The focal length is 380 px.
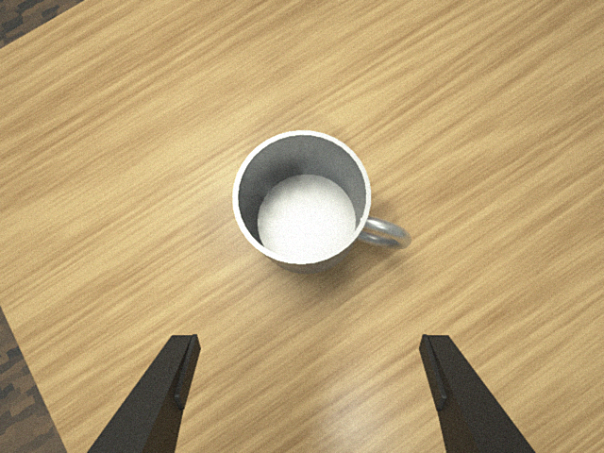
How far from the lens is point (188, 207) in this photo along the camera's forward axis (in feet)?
1.104

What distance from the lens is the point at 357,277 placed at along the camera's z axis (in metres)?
0.316

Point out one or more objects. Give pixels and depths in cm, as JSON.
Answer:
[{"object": "mug", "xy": [309, 203], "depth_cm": 32.7}]

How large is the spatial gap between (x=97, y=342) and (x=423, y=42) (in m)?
0.398

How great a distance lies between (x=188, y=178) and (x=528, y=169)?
301 millimetres

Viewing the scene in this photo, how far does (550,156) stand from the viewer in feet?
1.079

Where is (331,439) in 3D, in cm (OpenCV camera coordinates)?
(2.3, 16.5, 29.2)

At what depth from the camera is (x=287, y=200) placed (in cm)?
32.9

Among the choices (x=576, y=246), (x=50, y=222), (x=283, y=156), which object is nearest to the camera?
(x=283, y=156)

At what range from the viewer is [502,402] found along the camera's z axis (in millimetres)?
291

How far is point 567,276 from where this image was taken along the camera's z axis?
0.308 metres

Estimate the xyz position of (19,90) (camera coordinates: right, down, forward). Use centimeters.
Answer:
(-27.8, -13.4, 37.0)

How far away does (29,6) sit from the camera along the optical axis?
1.446 meters

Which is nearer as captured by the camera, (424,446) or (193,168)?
(424,446)

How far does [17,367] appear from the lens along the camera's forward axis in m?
1.173

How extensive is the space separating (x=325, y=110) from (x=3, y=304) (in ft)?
1.089

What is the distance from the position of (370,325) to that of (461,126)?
0.636ft

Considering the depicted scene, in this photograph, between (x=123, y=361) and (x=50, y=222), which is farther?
(x=50, y=222)
